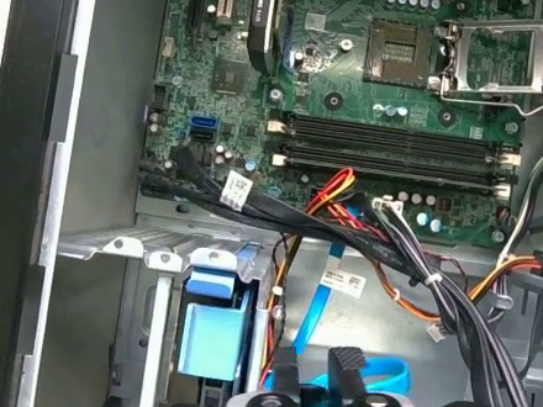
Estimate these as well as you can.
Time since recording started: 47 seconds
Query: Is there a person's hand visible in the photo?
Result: No, none is visible.
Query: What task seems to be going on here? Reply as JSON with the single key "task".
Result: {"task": "working on the inside of an open desktop computer"}
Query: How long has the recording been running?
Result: 47 seconds
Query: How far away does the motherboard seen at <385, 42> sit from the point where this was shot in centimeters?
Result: 31.6 centimetres
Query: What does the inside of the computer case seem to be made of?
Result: Grey metal
